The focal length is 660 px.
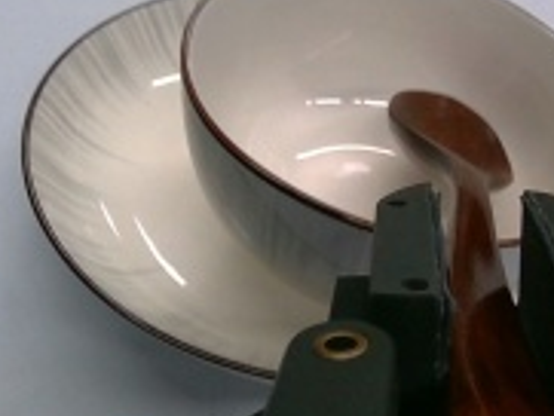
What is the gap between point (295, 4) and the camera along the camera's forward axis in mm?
198

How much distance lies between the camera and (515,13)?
19.4cm

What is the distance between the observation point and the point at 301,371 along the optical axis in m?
0.068

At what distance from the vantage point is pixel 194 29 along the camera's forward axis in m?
0.165

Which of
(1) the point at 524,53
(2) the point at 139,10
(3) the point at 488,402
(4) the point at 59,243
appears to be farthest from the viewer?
(2) the point at 139,10

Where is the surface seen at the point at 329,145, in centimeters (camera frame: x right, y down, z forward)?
(1.7, -2.0, 21.0)

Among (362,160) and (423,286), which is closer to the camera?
(423,286)

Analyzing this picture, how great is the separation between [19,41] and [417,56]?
0.160m

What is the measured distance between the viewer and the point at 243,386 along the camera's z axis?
0.603ft

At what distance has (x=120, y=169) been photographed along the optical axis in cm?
22.0

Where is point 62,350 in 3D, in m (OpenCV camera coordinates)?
(-0.055, 0.038, 0.189)

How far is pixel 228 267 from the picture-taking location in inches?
8.05

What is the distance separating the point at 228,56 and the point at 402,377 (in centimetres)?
13.1

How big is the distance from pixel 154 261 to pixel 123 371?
3.3cm

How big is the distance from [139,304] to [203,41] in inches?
2.65

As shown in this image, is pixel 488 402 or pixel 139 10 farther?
pixel 139 10

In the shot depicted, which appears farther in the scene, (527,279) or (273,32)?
(273,32)

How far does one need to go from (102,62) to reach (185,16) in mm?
40

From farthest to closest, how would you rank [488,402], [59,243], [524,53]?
[524,53], [59,243], [488,402]

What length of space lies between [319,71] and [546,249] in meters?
0.135

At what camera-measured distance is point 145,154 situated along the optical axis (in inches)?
9.02

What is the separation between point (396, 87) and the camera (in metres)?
0.213

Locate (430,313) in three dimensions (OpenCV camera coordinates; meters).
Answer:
(0.018, 0.012, 0.075)
